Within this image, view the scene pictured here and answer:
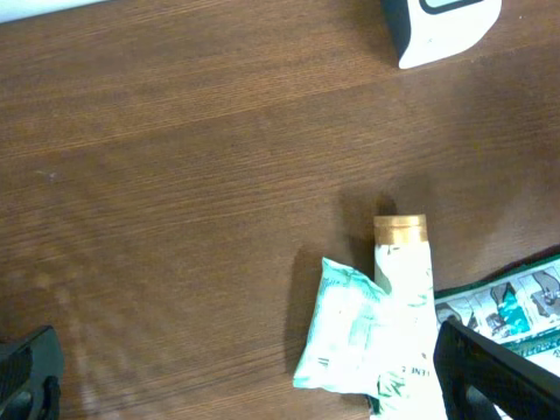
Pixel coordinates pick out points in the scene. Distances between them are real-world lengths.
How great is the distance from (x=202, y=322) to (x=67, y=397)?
6.11 inches

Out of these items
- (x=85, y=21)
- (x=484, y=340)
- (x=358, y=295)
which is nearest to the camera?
(x=484, y=340)

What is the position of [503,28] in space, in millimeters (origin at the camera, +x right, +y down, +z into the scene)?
(245, -200, 434)

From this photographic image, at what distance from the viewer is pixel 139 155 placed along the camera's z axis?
1.267 ft

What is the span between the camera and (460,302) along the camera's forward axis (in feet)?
1.316

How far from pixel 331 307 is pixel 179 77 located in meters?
0.283

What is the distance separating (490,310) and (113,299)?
1.256 feet

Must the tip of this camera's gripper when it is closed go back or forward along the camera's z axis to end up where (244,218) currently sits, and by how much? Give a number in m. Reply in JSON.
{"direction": "forward", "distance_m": 0.298}

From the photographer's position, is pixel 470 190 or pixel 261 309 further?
pixel 470 190

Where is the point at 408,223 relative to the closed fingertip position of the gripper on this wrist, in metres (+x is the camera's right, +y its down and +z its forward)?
(0.128, -0.021, 0.270)

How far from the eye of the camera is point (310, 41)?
0.412 meters

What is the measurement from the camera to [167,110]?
39.2 cm

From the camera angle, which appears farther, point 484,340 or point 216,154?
point 216,154

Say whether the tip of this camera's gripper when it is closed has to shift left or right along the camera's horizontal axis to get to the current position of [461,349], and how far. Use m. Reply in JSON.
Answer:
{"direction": "right", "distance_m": 0.049}

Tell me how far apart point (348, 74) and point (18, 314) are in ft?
1.398

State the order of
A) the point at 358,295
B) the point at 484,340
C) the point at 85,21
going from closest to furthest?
the point at 484,340, the point at 358,295, the point at 85,21

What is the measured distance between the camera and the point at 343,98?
411 millimetres

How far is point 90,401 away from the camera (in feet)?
1.199

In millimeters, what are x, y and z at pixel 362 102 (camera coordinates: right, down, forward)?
(87, -115, 413)

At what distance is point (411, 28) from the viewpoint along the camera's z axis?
0.361 m

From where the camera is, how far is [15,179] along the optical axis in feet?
1.220

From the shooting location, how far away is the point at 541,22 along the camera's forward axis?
438 mm

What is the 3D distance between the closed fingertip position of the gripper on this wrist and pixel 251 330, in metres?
0.306

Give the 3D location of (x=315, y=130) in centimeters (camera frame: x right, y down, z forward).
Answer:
(3.7, -8.5, 40.6)

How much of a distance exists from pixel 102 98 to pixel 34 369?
0.367 meters

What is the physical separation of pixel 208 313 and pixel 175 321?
3.4 centimetres

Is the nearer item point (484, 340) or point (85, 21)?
point (484, 340)
